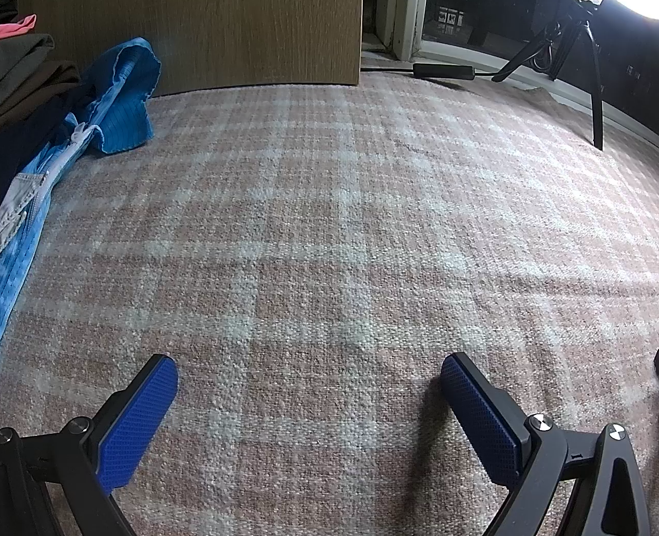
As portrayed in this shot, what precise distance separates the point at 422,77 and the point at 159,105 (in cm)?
29.4

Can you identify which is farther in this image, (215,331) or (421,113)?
(421,113)

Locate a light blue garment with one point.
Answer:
[6,244]

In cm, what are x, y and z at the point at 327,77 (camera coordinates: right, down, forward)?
(0.1, -19.1, 27.4)

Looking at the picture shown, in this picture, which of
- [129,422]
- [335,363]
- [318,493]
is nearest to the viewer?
[129,422]

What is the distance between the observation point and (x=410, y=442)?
10.4 cm

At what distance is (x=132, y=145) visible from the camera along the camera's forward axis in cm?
21.6

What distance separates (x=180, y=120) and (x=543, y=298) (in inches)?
12.29

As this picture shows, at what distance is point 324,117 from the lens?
0.787 feet

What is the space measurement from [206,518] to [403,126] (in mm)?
281

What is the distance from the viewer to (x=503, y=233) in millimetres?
171

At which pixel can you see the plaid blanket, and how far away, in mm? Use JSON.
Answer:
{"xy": [339, 234], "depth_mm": 167}

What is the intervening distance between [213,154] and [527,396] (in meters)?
0.244

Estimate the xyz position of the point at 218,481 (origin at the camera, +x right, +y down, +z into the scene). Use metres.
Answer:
(-0.040, 0.079, 0.092)

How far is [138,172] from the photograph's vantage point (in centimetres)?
19.9

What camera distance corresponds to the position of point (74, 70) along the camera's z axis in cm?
18.8

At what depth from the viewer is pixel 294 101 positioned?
0.842ft

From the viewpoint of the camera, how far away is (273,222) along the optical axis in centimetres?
17.0

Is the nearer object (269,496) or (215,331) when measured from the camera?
(269,496)
